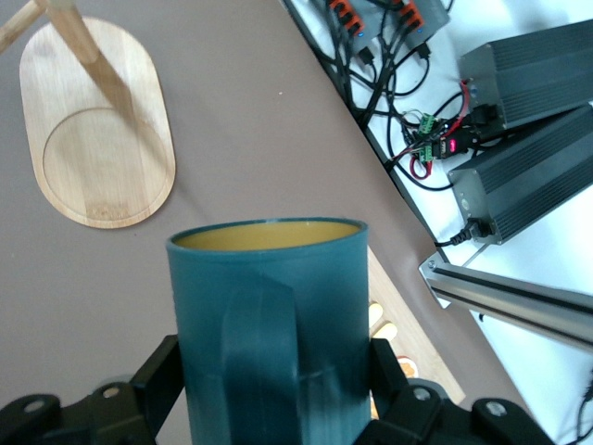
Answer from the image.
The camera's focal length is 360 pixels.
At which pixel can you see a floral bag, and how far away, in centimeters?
I can't see the floral bag here.
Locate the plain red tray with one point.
I can't find the plain red tray in this picture.
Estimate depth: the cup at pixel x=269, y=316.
10cm
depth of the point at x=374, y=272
48cm
